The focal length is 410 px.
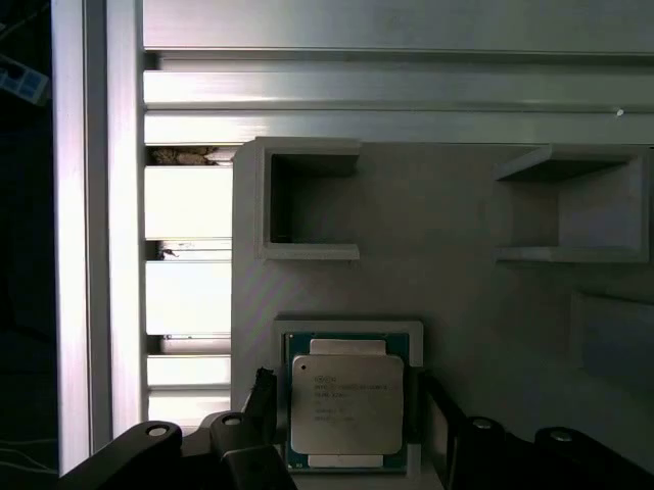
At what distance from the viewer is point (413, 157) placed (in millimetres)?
166

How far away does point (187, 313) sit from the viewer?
0.559 feet

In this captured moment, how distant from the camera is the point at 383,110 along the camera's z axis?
6.74 inches

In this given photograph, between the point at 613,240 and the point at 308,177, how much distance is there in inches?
4.41

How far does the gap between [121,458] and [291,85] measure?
0.145 m

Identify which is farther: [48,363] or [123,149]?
[48,363]

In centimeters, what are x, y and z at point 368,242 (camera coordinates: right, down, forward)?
(1.8, -0.4, 16.5)

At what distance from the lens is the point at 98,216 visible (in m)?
0.169

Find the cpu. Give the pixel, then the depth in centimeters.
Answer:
(346, 402), 15.1 centimeters

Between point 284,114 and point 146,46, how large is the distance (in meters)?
0.064

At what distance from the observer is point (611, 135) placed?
17.4 centimetres

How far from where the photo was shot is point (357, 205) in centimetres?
16.6

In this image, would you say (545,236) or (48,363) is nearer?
(545,236)

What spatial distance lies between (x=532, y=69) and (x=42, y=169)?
3.694 ft

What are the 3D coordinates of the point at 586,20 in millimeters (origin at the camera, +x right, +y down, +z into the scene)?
(112, -100, 172)

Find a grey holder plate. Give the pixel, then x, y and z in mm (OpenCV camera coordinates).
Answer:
[460, 306], at (56, 22, 166)

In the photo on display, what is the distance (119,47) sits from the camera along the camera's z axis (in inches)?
6.62

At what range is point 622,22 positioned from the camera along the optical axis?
172 mm
